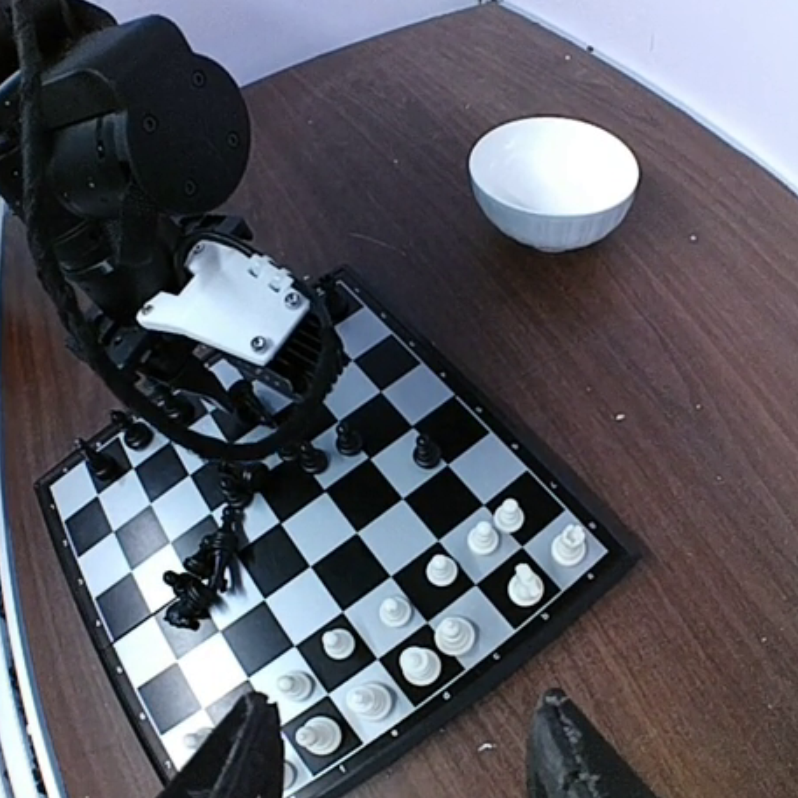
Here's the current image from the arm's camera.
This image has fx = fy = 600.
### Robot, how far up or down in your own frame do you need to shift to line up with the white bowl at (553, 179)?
0.073 meters up

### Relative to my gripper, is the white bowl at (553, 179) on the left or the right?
right

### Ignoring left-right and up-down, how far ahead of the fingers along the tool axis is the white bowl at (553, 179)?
roughly 0.404 meters

